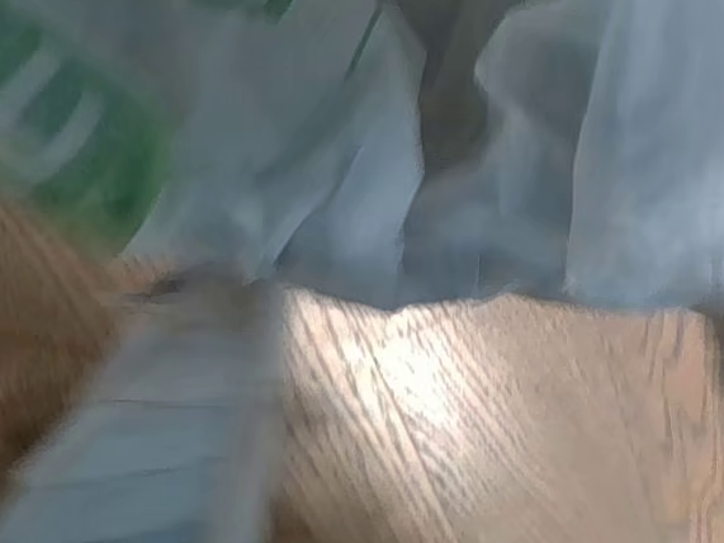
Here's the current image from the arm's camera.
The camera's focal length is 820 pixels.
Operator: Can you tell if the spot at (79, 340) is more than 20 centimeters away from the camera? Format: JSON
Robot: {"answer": true}
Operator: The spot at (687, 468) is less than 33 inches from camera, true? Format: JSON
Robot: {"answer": true}
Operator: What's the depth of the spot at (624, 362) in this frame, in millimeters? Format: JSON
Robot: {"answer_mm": 491}
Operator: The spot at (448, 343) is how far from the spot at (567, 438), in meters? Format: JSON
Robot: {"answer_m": 0.113}
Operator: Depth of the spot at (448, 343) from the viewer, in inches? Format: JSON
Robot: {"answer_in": 18.2}
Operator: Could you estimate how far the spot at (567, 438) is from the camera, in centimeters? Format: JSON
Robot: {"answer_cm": 51.0}
